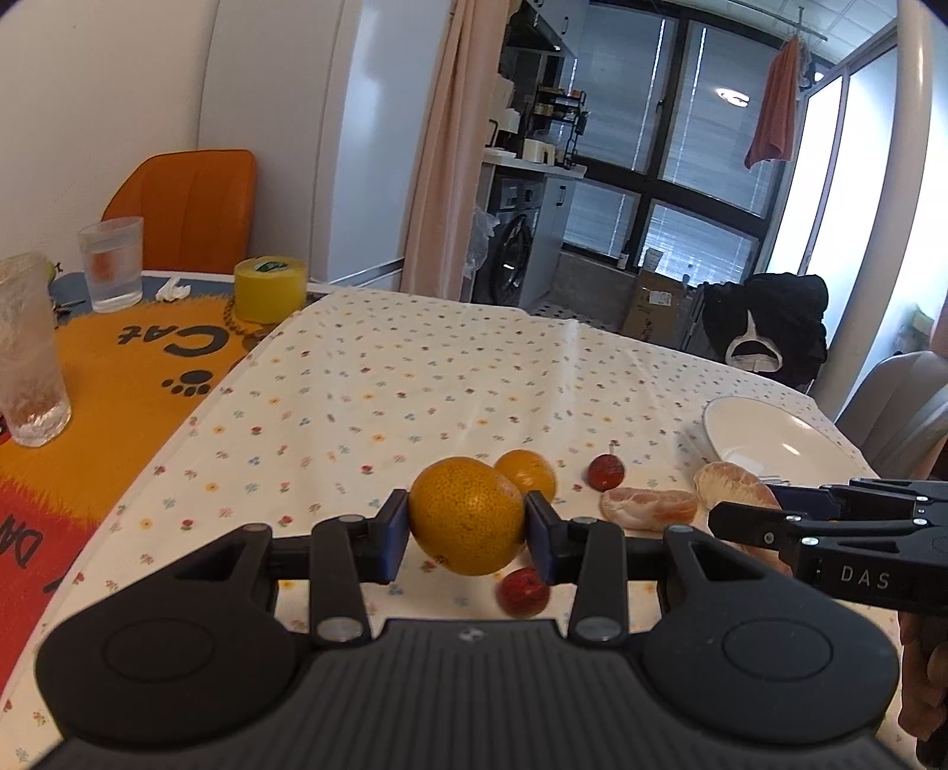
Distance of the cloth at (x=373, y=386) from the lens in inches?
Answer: 13.6
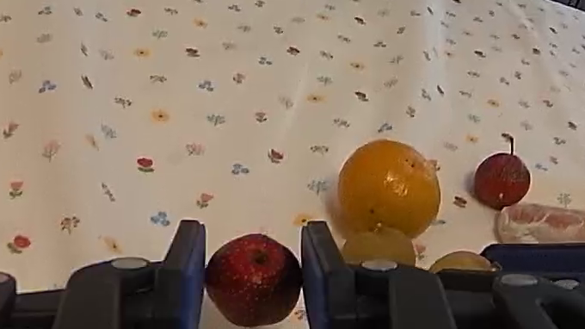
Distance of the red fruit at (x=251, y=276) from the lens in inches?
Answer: 5.0
